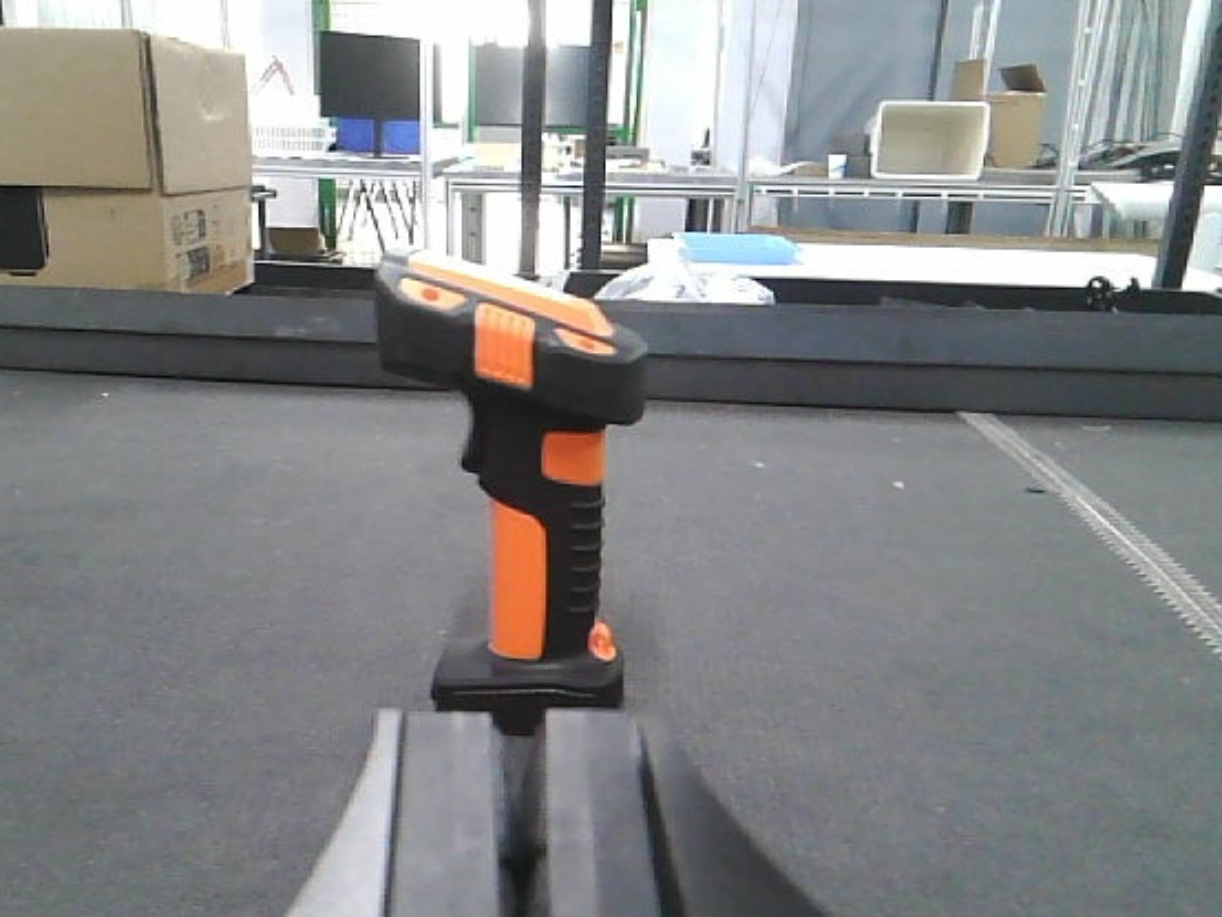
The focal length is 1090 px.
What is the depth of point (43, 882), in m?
0.36
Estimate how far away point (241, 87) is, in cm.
117.2
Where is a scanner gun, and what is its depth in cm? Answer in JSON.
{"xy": [529, 478], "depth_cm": 41.4}
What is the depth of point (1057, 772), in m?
0.42
